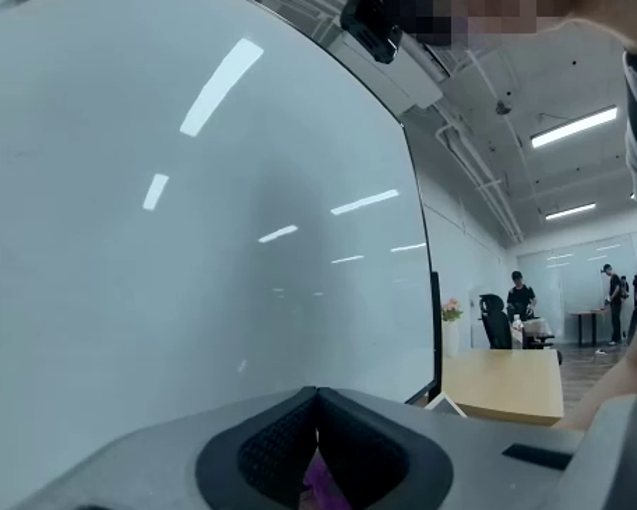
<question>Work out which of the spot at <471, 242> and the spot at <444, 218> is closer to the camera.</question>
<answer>spot at <444, 218></answer>
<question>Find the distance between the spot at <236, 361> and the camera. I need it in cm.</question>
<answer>17.2</answer>
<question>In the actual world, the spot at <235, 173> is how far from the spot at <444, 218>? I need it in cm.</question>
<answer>267.4</answer>
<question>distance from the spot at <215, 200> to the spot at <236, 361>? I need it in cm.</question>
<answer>15.7</answer>
